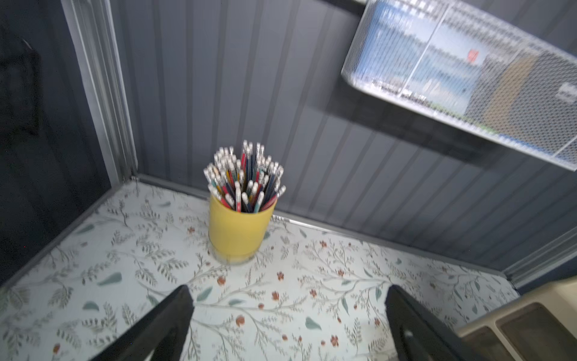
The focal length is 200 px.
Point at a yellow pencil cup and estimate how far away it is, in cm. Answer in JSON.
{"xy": [237, 229], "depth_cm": 32.7}
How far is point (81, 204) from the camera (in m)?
0.410
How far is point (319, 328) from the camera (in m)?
0.367
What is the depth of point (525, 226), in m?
0.541
